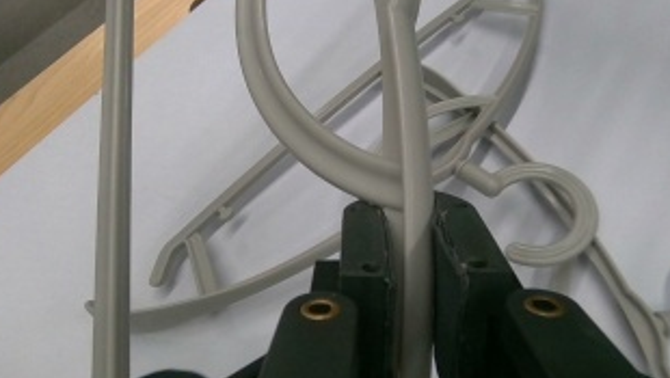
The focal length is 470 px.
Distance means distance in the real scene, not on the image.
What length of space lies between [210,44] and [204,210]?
0.168m

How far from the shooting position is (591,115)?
31.4 cm

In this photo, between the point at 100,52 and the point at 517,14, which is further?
the point at 100,52

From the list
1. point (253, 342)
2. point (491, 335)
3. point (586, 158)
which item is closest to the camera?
point (491, 335)

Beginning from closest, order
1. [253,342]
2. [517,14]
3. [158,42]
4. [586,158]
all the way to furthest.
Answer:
[253,342] → [586,158] → [517,14] → [158,42]

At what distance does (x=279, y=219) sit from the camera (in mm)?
303

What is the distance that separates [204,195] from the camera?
32.1 centimetres

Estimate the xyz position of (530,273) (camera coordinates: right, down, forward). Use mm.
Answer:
(112, 48, 261)

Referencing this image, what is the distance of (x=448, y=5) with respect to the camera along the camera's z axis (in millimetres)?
392

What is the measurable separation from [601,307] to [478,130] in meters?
0.124

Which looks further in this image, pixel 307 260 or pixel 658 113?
pixel 658 113

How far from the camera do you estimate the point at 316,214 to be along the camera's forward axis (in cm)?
30.1

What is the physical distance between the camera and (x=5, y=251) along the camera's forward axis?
1.037ft

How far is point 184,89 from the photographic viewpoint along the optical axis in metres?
0.377

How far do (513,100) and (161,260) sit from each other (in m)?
0.259

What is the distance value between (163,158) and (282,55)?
125 mm

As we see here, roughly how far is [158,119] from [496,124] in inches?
9.68

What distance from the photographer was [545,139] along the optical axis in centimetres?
30.9

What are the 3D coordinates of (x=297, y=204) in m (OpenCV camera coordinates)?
(-0.024, 0.010, 0.307)

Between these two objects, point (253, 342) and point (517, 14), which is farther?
point (517, 14)

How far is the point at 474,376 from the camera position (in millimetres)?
67

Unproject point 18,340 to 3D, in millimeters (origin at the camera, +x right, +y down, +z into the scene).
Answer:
(-187, 90, 282)

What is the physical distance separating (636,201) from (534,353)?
0.276m
